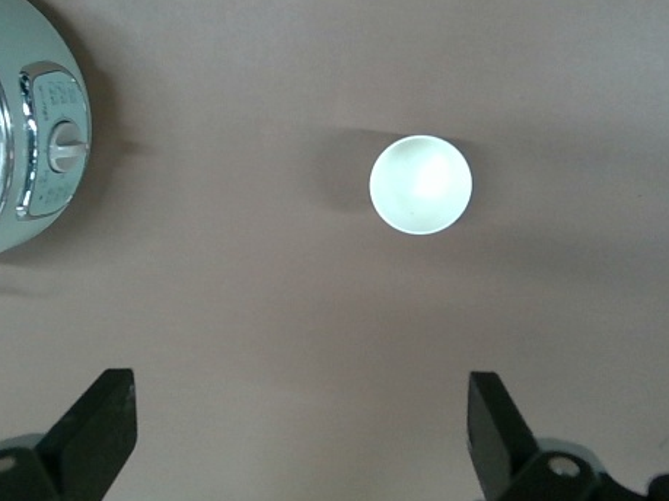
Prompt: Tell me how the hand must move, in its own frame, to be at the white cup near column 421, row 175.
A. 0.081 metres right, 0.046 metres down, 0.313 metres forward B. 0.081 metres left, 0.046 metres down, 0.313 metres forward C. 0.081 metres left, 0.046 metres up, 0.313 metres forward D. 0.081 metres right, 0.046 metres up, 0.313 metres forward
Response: D

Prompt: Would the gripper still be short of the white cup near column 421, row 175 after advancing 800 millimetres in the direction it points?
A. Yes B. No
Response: B

